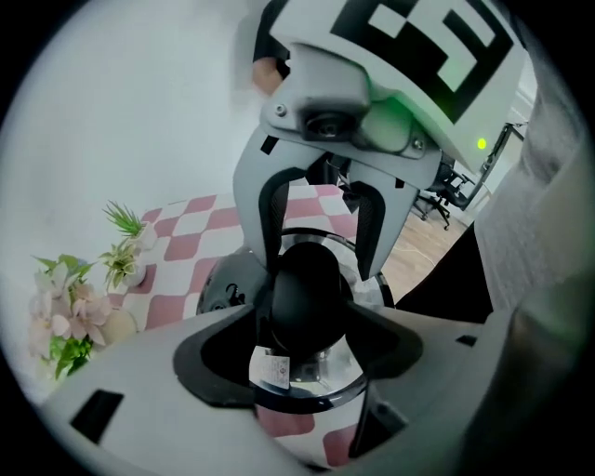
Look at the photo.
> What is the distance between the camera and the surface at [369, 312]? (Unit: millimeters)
64 millimeters, roughly.
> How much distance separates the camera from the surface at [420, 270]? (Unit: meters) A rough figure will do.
Maybe 1.00 meters.
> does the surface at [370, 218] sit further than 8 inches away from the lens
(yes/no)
no
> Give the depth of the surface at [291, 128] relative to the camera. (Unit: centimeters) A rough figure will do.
It's 7 centimeters away.
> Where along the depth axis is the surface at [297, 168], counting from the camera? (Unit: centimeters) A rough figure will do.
About 9 centimeters.
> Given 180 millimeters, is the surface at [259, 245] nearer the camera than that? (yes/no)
yes
